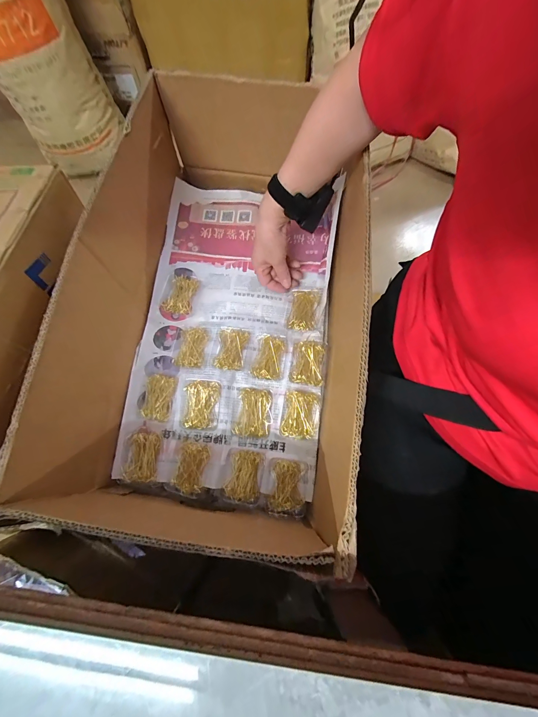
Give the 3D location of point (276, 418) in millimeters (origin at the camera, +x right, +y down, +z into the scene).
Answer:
(12, 96, 463)

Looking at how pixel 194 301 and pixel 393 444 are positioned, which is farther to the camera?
pixel 194 301

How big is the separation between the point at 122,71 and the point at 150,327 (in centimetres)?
154.6

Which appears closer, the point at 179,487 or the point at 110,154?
the point at 179,487

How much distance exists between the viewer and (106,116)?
46.29 inches

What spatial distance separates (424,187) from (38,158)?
190.0 centimetres

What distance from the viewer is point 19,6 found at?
2.788 ft

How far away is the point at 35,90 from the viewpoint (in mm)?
1018

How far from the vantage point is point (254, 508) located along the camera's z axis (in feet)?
1.40

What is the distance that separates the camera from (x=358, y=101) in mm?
314

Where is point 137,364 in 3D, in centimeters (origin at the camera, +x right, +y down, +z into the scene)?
(-22.1, 1.0, 48.4)

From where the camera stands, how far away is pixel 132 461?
0.43 meters

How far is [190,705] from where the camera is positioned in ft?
0.53

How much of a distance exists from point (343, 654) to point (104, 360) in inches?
16.21

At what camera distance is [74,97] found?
3.642ft

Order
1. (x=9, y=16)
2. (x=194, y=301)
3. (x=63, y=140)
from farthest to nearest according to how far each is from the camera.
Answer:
(x=63, y=140), (x=9, y=16), (x=194, y=301)

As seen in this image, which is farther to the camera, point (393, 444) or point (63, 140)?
point (63, 140)

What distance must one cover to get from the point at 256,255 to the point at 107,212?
0.696 feet

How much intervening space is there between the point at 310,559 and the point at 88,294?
0.38 m

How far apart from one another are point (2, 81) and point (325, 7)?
111.4cm

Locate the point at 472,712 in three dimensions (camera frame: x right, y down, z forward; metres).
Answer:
(0.113, 0.196, 0.160)

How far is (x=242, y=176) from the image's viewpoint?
1.868 ft

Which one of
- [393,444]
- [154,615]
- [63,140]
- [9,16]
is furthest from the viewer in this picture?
[63,140]
